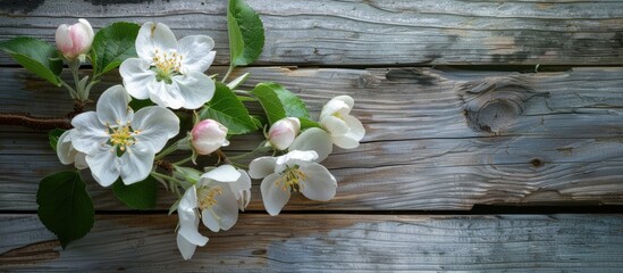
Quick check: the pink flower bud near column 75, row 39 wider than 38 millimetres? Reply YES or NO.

NO.

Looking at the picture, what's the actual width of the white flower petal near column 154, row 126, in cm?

1.9 centimetres.

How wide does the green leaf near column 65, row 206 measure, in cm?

2.4 centimetres.

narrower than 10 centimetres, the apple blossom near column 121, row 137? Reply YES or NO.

YES.

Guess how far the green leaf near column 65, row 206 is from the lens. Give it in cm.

46.8 centimetres.

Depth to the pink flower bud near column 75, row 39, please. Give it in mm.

453 millimetres.

